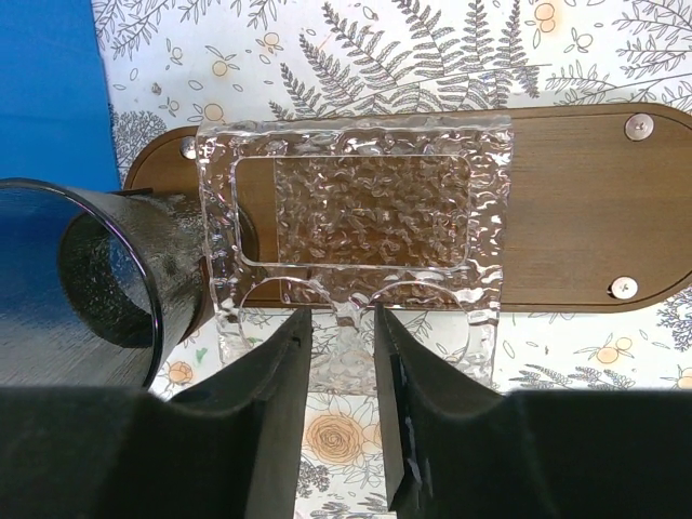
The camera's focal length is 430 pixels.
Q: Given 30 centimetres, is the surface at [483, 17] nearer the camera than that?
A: yes
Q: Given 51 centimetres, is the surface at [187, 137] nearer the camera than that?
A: yes
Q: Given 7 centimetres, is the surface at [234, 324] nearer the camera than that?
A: no
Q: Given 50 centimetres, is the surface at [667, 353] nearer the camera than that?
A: yes
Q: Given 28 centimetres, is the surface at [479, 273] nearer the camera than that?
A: yes
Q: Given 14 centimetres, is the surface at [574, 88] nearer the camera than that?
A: no
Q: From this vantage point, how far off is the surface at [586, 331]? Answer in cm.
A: 24.5
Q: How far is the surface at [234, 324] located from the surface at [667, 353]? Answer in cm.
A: 24.2
